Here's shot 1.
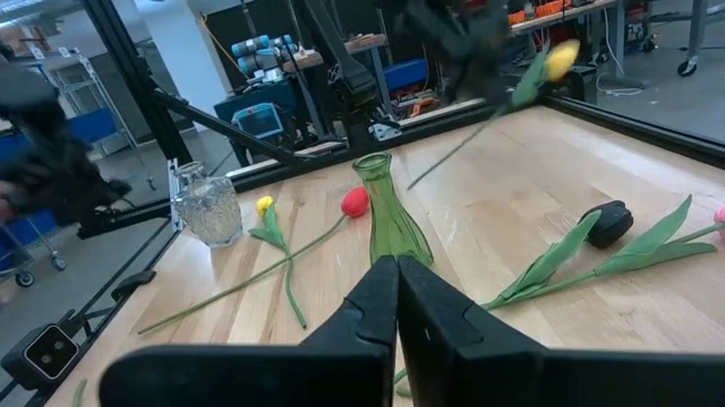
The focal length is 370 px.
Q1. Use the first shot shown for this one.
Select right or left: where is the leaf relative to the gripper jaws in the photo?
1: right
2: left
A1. 1

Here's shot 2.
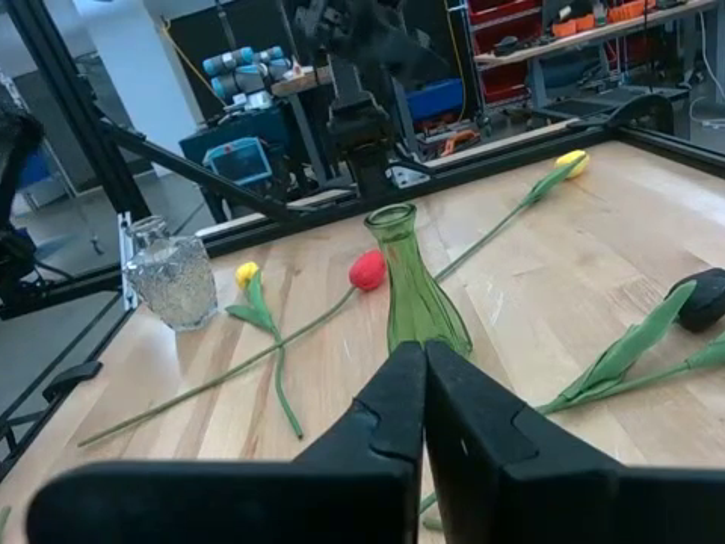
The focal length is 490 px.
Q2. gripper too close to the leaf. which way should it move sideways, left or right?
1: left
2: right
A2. 1

